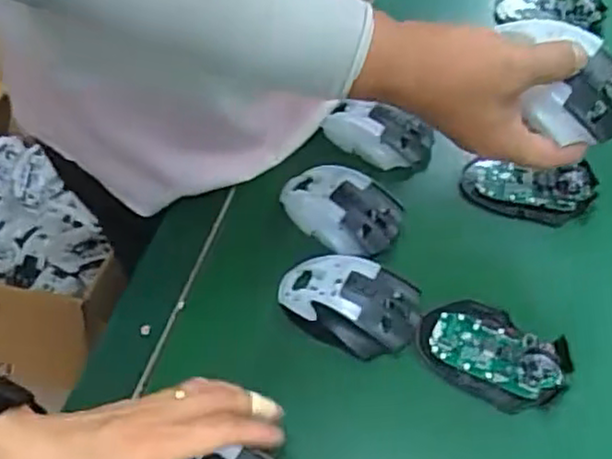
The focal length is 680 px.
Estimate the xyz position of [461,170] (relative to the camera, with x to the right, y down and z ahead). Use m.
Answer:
(0.146, -0.055, 0.633)

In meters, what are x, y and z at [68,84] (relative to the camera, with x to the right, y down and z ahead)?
(-0.183, -0.112, 0.538)

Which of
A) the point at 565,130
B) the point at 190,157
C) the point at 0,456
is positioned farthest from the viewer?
the point at 190,157

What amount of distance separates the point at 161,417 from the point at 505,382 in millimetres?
258

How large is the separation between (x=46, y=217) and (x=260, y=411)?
93.4 centimetres

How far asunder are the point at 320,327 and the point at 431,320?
0.291 feet

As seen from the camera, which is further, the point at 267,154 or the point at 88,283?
the point at 88,283

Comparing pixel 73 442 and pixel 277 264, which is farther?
pixel 277 264

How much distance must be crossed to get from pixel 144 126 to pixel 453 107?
10.37 inches

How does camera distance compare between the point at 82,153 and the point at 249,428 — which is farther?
the point at 82,153

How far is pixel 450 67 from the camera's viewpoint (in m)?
0.379

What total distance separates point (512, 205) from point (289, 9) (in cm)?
32.4

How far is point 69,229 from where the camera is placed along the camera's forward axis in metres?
1.213

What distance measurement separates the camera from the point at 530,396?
1.632 feet

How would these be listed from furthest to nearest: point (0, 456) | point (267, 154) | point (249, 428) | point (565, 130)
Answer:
point (267, 154) > point (565, 130) > point (249, 428) > point (0, 456)

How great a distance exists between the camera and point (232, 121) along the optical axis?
1.940ft

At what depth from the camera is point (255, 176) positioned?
65.8 cm

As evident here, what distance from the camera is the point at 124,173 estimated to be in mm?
603

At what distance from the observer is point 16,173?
125.3 centimetres

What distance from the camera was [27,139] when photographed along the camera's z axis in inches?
52.26

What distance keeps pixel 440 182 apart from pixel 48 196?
844 mm

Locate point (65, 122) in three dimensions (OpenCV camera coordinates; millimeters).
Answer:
(-202, -90, 585)

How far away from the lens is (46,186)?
4.084 feet
